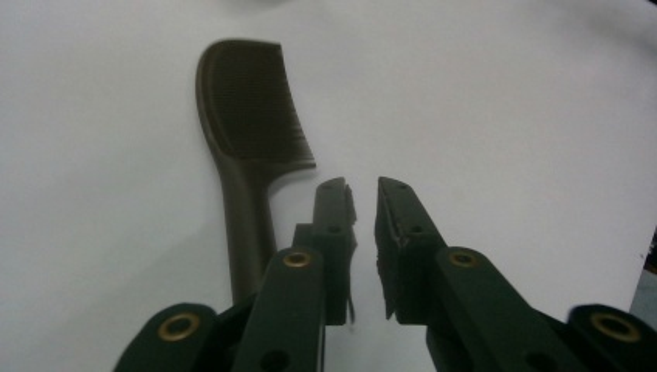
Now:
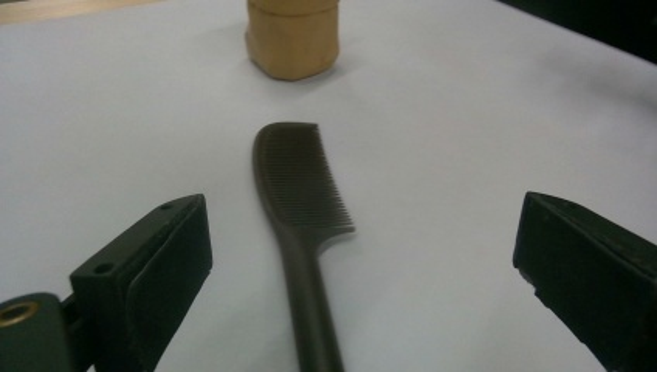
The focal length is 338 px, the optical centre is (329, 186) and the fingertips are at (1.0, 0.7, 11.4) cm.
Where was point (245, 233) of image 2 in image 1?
[182, 165]
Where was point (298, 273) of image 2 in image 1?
[240, 213]
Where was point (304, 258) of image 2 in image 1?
[250, 196]
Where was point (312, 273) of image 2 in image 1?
[258, 214]
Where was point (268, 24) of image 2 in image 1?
out of view
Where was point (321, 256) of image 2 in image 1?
[273, 196]
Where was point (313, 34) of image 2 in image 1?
out of view
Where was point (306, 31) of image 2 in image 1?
out of view
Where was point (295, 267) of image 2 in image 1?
[237, 206]
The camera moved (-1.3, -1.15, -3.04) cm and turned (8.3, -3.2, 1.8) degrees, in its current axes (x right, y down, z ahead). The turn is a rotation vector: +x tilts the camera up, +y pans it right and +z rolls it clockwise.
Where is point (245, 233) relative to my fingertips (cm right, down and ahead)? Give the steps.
Same point in image 1: (182, 165)
Lens distortion: small
With the camera's turn undone = (182, 165) rotated by (-8.3, 3.2, -1.8) degrees = (204, 218)
Parallax in x = 204 - 245 = -41 px
Pixels from centre = 204 - 329 = -125 px
Depth = (focal length × move right - pixels from centre × move ahead) / parallax = (338 × (-1.3) - (-125) × (-3.04)) / (-41) = (-439.4 - 380) / (-41) = -819.4 / (-41) = 20.0 cm
Right of the camera = (x - centre x) × depth / focal length = (245 - 329) × 20.0 / 338 = -5.0 cm
Down from the camera = (y - centre y) × depth / focal length = (233 - 186) × 20.0 / 338 = 2.8 cm
Offset = (right, down, depth) - fingertips = (-5.0, 2.8, 20.0) - (1.0, 0.7, 11.4) = (-6.0, 2.1, 8.6) cm
Would the fingertips close on that exact spot? no
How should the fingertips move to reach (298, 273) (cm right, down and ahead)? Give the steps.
Same point in image 1: (240, 213)
Lens distortion: small
With the camera's turn undone = (240, 213) rotated by (-8.3, 3.2, -1.8) degrees = (260, 265)
Parallax in x = 260 - 298 = -38 px
Pixels from centre = 260 - 329 = -69 px
Depth = (focal length × move right - pixels from centre × move ahead) / parallax = (338 × (-1.3) - (-69) × (-3.04)) / (-38) = (-439.4 - 209.76) / (-38) = -649.16 / (-38) = 17.1 cm
Right of the camera = (x - centre x) × depth / focal length = (298 - 329) × 17.1 / 338 = -1.6 cm
Down from the camera = (y - centre y) × depth / focal length = (273 - 186) × 17.1 / 338 = 4.4 cm
Offset = (right, down, depth) - fingertips = (-1.6, 4.4, 17.1) - (1.0, 0.7, 11.4) = (-2.6, 3.7, 5.7) cm
Would the fingertips close on that exact spot? no
